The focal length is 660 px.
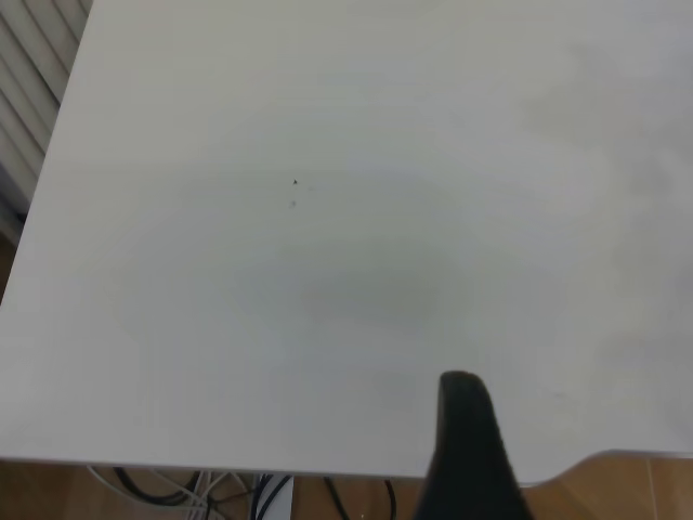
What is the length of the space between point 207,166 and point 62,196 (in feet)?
0.394

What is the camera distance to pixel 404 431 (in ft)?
0.337

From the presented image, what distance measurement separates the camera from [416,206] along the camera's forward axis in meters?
0.543

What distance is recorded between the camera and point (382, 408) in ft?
1.546

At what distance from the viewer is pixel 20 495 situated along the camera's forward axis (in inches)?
48.48

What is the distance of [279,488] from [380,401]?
77.5cm

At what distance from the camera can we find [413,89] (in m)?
0.595

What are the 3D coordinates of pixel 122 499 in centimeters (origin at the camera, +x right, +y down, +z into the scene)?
(-42.1, 42.4, 122.3)

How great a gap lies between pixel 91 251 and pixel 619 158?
1.437 feet

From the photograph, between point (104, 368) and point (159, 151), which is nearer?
point (104, 368)

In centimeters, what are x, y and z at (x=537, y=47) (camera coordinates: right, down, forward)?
(16.8, -20.3, 61.3)

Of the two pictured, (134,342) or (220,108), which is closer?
(134,342)

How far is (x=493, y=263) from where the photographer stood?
0.519 meters

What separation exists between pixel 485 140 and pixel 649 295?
0.182 meters

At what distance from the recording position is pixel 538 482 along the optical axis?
0.450 m

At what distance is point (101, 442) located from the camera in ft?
1.524

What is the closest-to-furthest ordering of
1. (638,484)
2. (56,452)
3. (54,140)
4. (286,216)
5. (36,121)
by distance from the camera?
(56,452) → (286,216) → (54,140) → (36,121) → (638,484)

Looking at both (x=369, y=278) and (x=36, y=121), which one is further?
(x=36, y=121)

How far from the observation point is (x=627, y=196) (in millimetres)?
543

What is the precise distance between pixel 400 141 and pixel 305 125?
0.084 metres

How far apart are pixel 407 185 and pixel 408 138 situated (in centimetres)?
4.9

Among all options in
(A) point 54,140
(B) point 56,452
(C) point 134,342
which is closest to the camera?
(B) point 56,452

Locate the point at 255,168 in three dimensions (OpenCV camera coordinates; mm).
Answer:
(-83, -84, 561)
